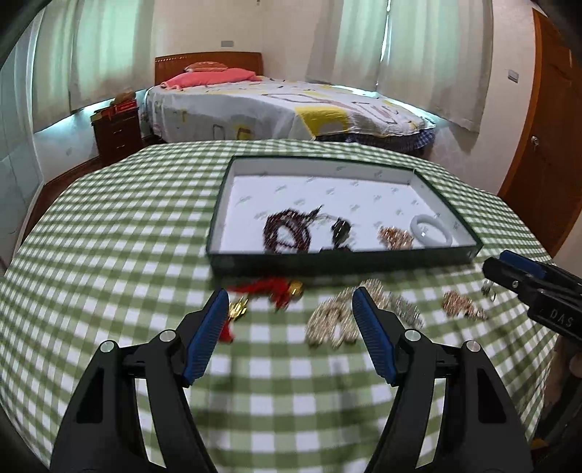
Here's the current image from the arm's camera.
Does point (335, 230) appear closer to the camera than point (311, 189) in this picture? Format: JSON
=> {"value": true}
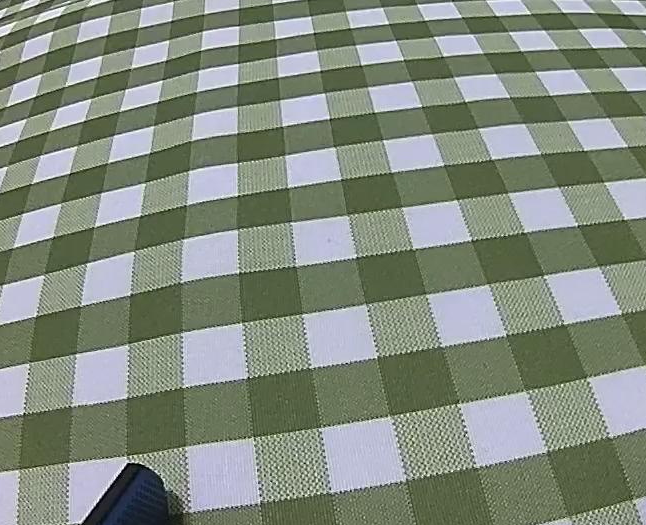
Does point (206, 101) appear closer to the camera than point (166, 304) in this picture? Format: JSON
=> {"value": false}
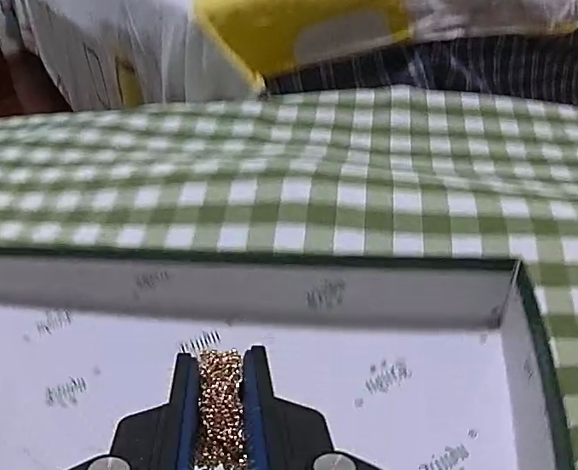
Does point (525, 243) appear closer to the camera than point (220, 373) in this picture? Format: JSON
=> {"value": false}
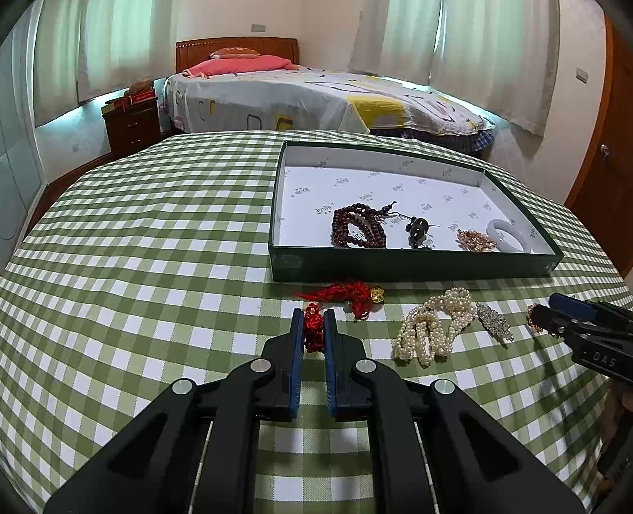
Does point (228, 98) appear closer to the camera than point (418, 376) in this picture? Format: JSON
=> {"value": false}
